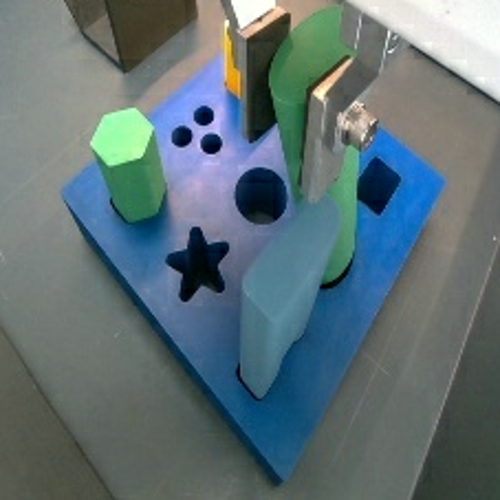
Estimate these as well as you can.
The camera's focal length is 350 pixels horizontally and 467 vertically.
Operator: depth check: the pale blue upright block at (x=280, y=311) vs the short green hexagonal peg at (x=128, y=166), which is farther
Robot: the short green hexagonal peg
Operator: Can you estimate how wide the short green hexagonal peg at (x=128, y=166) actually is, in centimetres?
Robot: 3.8 cm
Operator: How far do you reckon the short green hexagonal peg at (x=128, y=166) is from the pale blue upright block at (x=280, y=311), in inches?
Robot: 5.3 in
